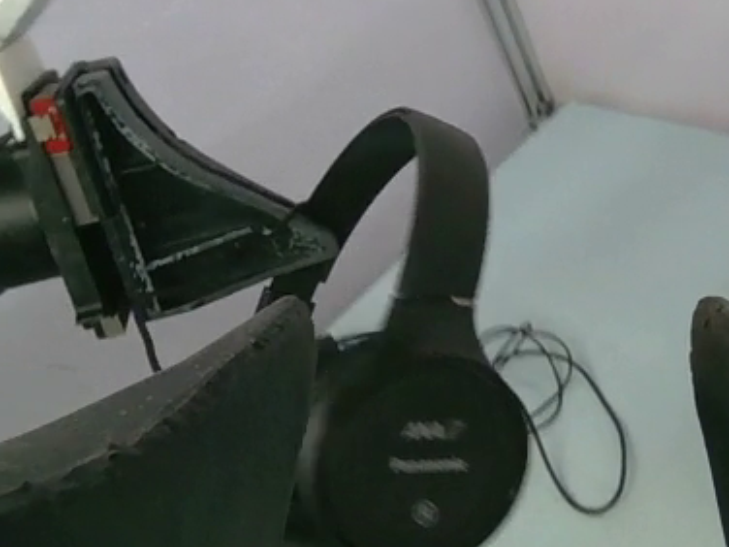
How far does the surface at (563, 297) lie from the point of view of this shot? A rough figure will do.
76 centimetres.
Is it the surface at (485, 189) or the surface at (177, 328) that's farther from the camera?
The surface at (177, 328).
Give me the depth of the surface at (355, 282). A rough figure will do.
97 centimetres.
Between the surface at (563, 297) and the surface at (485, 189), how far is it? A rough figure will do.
52 centimetres.
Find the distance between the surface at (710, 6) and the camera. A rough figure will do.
73 centimetres.
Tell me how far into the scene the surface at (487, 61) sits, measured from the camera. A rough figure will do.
100 centimetres.
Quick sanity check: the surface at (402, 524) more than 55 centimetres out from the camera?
Nope.
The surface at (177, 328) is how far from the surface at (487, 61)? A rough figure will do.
47 centimetres.
